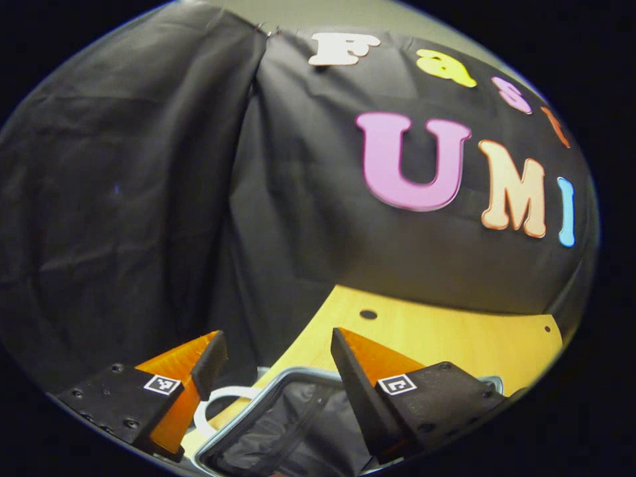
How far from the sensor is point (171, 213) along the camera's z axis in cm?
42.4

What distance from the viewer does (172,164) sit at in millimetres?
393

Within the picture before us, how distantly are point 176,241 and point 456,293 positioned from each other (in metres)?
0.841

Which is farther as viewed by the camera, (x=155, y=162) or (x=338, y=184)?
(x=338, y=184)

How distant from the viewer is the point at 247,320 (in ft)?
2.456

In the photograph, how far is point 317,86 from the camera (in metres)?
0.488

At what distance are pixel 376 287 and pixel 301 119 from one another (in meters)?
0.627

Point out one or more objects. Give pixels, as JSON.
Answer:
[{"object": "light wooden table", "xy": [454, 338]}]

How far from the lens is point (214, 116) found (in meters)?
0.461

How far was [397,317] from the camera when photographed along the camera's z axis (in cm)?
54.0

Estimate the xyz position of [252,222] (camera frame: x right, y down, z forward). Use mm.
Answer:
(-205, -59, 640)

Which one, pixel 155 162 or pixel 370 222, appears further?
pixel 370 222

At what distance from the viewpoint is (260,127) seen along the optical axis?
1.872 feet

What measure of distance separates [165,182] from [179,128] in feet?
0.551

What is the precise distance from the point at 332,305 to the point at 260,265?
11.04 inches

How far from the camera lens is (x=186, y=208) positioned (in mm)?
472

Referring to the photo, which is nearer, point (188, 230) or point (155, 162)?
point (155, 162)

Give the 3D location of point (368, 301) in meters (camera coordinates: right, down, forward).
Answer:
(0.161, 0.217, 0.621)
